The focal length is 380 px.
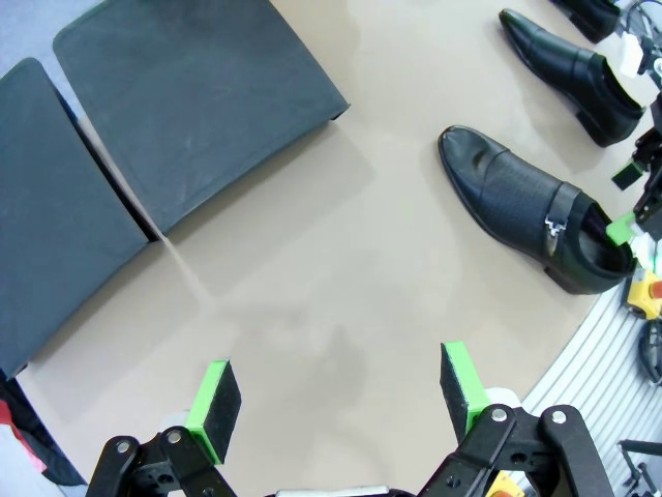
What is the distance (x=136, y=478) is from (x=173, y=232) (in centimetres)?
31.5

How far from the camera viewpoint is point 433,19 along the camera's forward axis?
463 millimetres

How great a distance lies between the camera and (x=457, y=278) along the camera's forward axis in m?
0.398

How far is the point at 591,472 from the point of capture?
0.205 ft

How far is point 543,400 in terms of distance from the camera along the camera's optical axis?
0.529m

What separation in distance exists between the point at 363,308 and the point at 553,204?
0.748 ft

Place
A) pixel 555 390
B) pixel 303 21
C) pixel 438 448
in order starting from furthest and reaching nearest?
pixel 555 390 > pixel 303 21 > pixel 438 448

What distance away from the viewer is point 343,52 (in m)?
0.428

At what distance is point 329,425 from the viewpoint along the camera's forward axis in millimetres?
353

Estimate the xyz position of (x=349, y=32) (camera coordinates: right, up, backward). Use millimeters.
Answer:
(21, 292, -436)

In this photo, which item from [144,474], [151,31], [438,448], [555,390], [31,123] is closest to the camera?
[144,474]

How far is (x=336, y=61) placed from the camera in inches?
16.70

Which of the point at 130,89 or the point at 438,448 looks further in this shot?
the point at 438,448

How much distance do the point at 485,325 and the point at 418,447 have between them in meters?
0.154

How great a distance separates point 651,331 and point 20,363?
100.4 cm

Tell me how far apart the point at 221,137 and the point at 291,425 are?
0.928 ft

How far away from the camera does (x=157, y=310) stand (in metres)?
0.348

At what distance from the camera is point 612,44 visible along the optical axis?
0.541 metres

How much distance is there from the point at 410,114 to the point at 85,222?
370 mm

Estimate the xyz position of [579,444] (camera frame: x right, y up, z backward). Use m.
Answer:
(0.063, -0.048, -0.072)

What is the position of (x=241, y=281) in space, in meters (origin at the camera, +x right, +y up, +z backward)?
(-0.091, -0.026, -0.366)

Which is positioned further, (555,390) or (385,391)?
(555,390)
